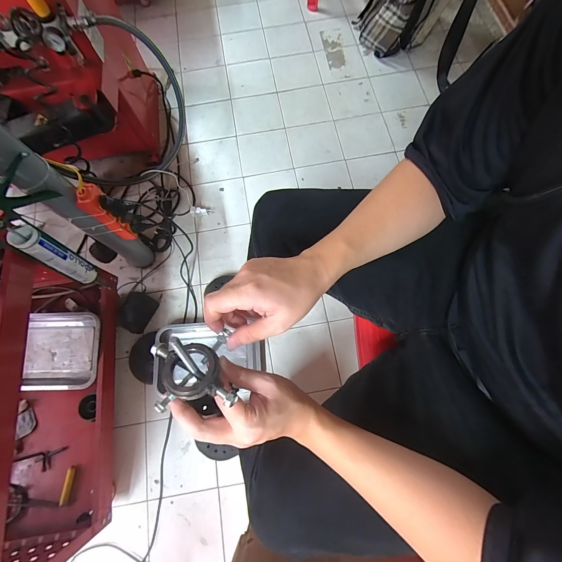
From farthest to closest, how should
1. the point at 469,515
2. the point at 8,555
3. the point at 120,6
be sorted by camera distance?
the point at 120,6 → the point at 8,555 → the point at 469,515

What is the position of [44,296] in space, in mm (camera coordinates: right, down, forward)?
(-763, 49, 891)

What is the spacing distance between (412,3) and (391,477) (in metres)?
1.55

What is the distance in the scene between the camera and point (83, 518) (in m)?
0.72

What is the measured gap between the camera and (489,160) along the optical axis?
268 mm

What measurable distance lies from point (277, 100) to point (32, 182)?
3.330 feet

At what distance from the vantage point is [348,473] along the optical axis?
0.905 feet

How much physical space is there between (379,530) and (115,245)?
0.92m

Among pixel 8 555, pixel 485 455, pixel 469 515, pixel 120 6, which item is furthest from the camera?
pixel 120 6

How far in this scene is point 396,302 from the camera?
1.265ft

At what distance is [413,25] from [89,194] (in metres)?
1.44

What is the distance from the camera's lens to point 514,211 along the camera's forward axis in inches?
9.19

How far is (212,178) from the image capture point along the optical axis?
42.82 inches

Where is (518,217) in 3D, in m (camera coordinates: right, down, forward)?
(0.198, -0.053, 0.229)

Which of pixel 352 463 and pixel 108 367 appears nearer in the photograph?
pixel 352 463

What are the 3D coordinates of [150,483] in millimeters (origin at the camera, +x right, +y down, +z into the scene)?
(-378, 585, 796)

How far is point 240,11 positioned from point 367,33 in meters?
0.68

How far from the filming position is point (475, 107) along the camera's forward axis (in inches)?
10.13

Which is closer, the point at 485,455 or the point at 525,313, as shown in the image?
the point at 525,313

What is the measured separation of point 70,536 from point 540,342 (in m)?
1.02

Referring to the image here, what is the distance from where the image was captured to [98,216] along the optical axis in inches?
26.83

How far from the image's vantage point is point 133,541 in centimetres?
75.9

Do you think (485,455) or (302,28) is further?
(302,28)
